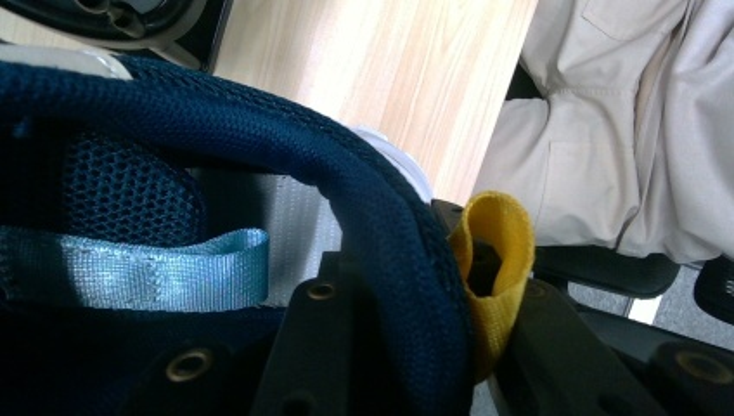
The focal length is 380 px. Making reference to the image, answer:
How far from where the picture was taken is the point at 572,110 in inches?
18.02

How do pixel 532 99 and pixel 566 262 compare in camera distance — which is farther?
pixel 566 262

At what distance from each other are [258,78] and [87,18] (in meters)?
0.140

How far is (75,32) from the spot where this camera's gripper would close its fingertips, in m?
0.238

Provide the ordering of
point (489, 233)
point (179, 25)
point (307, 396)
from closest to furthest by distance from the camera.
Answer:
point (307, 396) → point (489, 233) → point (179, 25)

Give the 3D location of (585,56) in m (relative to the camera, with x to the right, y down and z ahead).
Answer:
(0.264, -0.184, 0.451)

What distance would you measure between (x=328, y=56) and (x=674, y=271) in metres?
0.635

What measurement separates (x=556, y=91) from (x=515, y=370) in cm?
50.5

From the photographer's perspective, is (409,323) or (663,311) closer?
(409,323)

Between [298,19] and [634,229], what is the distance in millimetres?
449

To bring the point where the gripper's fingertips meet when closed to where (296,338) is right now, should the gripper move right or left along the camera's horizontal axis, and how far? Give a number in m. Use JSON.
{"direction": "left", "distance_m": 0.021}

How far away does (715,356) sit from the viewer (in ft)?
0.188

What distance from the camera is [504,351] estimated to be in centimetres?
6.9

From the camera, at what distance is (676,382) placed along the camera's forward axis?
0.053 meters

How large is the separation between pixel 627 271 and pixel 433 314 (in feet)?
2.125

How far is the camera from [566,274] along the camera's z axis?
22.39 inches

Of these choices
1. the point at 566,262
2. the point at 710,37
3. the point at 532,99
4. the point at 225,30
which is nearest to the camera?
the point at 225,30

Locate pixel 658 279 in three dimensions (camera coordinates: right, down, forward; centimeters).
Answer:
(45.8, 11.2, 58.5)

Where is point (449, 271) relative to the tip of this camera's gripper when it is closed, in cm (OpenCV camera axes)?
(0.5, 0.4, -4.6)

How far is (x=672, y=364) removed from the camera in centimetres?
5.6

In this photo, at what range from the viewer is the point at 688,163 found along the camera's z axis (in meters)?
0.400

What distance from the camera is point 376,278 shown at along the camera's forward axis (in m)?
0.071

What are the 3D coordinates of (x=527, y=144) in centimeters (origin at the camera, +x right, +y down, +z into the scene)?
(19.3, -7.7, 45.3)

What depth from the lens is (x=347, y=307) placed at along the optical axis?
70 mm

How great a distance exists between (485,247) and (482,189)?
38.1 cm

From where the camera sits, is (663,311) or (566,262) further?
(663,311)

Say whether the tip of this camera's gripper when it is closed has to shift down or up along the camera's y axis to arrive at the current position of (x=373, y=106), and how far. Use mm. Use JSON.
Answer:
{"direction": "up", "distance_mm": 103}
